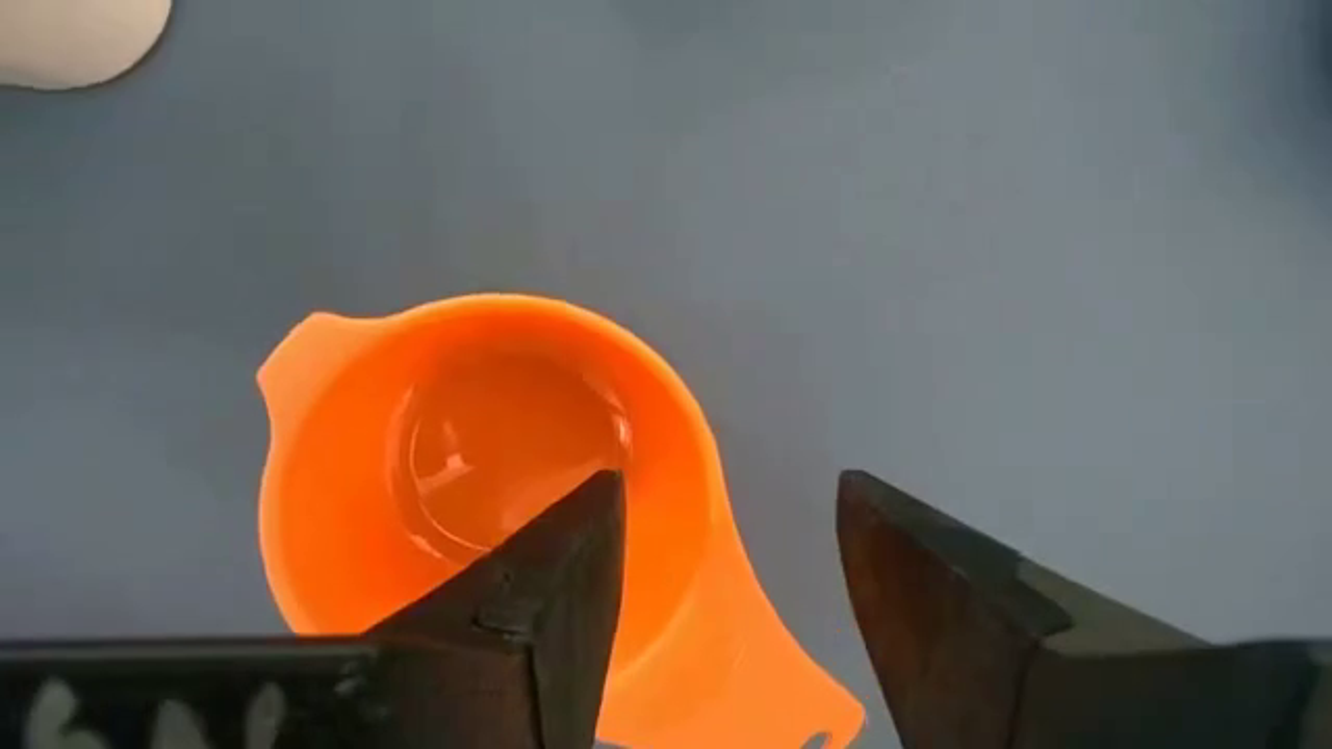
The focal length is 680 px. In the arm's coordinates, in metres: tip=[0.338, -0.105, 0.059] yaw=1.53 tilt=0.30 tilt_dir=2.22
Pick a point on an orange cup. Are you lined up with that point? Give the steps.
Orange cup: at (454, 406)
Where the gripper would land: (655, 419)
Gap right in the image ≈ -0.047 m
Gap up in the image ≈ 0.007 m
Image right, in the arm's axes = (cos(yaw), sin(yaw)) = (cos(1.53), sin(1.53)) = (0.041, 0.999)
Image up, in the arm's axes = (-sin(yaw), cos(yaw)) = (-0.999, 0.041)
Move = gap right × image right + gap up × image up = -0.047 × (0.041, 0.999) + 0.007 × (-0.999, 0.041) = (-0.009, -0.047) m
New position = tip + move = (0.338, -0.105) + (-0.009, -0.047) = (0.329, -0.152) m
Distance to move = √((-0.009)² + (-0.047)²) = 0.048 m
Lined up (within 0.02 m)? 0.048 ≥ 0.02, so no
